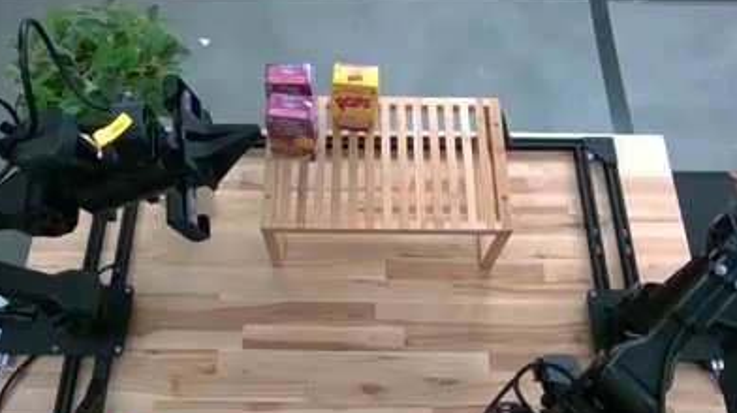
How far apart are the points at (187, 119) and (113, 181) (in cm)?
9.8
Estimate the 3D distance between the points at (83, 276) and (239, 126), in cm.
46.6
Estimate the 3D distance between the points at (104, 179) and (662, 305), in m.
0.762
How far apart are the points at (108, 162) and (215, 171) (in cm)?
10.9
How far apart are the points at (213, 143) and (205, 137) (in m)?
0.017
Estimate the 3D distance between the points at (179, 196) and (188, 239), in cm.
4.8
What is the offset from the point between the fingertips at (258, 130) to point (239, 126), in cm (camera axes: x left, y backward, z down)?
1.9, 0.1, -0.4
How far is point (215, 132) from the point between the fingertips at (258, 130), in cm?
4.4
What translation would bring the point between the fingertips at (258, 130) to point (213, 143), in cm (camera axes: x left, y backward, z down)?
4.4, 0.6, 1.4
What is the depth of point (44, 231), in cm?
64.6
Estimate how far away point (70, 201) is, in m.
0.647
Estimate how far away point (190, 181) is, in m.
0.599
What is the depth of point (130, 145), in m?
0.555
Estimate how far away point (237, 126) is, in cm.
60.6
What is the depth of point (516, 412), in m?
0.769
